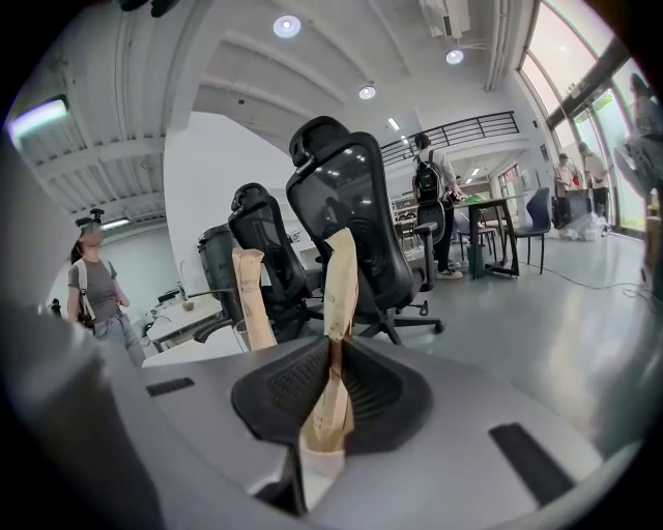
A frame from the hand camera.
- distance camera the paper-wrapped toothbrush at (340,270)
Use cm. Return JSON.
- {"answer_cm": 10.5}
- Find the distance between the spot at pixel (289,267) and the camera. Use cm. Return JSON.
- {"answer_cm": 94.8}
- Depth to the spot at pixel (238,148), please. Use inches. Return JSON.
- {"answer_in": 88.1}
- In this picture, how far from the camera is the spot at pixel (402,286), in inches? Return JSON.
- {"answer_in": 21.3}
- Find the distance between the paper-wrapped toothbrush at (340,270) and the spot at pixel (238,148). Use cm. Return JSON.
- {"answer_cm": 349.1}
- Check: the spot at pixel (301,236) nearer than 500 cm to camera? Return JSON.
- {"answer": true}
